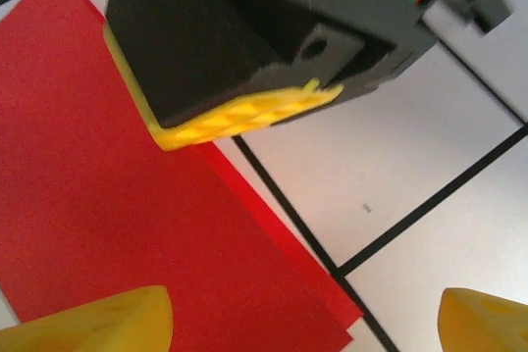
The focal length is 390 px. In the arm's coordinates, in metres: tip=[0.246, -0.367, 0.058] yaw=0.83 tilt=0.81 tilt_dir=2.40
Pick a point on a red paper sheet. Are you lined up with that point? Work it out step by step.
Red paper sheet: at (98, 215)
Where the gripper would land if it went straight down: (303, 307)
Gap right in the image ≈ -0.081 m
Gap up in the image ≈ 0.034 m
Image right, in the arm's axes = (cos(yaw), sin(yaw)) = (cos(0.83), sin(0.83)) = (0.675, 0.738)
Image up, in the arm's axes = (-sin(yaw), cos(yaw)) = (-0.738, 0.675)
Move = gap right × image right + gap up × image up = -0.081 × (0.675, 0.738) + 0.034 × (-0.738, 0.675) = (-0.080, -0.037) m
New position = tip + move = (0.246, -0.367) + (-0.080, -0.037) = (0.166, -0.404) m
Distance to move = √((-0.080)² + (-0.037)²) = 0.088 m
Lined up (within 0.02 m)? 0.088 ≥ 0.02, so no
